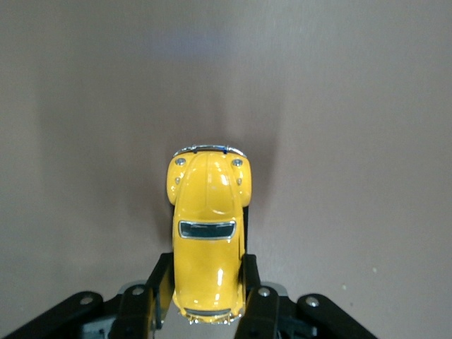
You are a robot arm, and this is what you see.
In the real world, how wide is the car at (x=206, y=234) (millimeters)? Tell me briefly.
About 40 mm across.
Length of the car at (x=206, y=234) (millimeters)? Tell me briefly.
97 mm end to end.
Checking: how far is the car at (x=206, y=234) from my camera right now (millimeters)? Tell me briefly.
138 mm or so.
